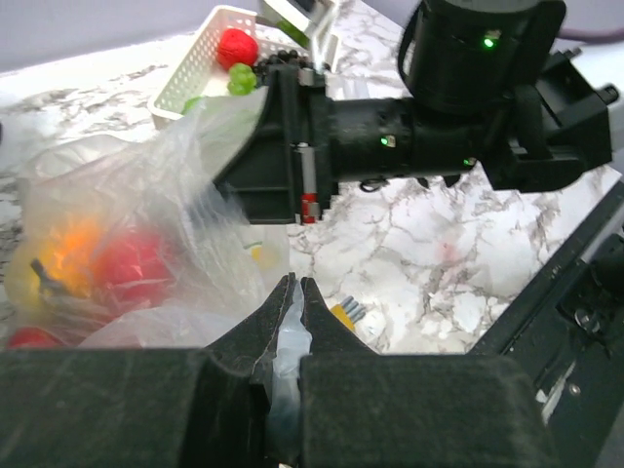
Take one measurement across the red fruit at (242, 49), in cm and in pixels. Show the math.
Physical size ~ 6.5 cm
Edges: (216, 49), (257, 49)
Apparent size = 257 - 216 = 41 px
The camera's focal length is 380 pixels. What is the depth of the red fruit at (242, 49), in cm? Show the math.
Depth = focal length * physical size / apparent size = 380 * 6.5 / 41 = 60.2 cm
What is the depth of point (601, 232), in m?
0.581
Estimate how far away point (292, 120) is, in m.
0.235
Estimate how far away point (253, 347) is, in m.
0.080
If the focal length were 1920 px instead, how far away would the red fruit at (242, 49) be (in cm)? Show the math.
Depth = focal length * physical size / apparent size = 1920 * 6.5 / 41 = 304.4 cm
